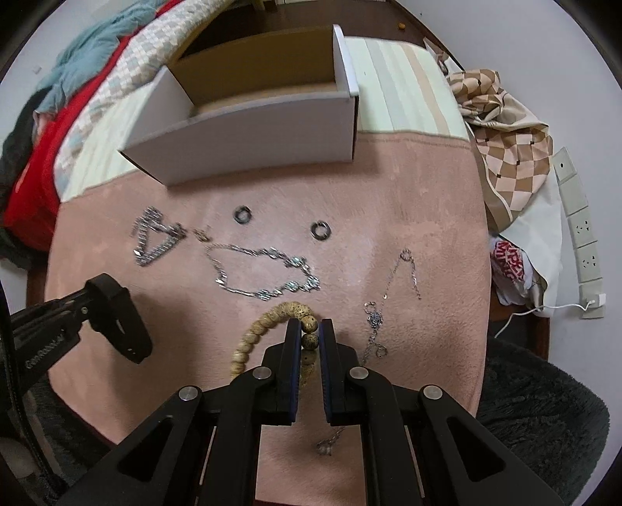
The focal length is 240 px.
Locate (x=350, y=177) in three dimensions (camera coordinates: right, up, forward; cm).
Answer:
(3.1, 6.5, 17.2)

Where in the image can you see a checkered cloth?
(505, 136)

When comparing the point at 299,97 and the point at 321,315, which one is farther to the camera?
the point at 321,315

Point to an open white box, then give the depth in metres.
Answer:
[253, 132], 0.142 metres

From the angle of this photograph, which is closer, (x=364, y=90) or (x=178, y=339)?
(x=178, y=339)

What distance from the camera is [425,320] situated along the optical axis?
0.15 metres

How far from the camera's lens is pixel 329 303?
0.16 m

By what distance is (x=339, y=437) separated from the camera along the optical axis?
13.6 centimetres

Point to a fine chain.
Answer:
[374, 319]

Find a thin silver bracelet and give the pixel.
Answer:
(264,273)

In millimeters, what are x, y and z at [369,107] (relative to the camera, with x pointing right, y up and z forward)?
(55, 146, 185)

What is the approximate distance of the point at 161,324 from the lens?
16.7 centimetres

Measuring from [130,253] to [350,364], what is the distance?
21.9 centimetres

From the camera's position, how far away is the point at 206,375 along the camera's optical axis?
0.15 meters

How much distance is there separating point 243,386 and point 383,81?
0.920ft

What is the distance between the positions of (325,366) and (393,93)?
246mm

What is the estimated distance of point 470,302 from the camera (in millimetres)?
144

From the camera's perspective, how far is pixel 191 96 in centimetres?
19.7

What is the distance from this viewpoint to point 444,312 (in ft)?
0.48

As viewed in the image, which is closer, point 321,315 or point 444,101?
point 321,315

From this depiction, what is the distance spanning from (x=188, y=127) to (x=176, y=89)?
0.435 ft

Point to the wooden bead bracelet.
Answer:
[264, 323]
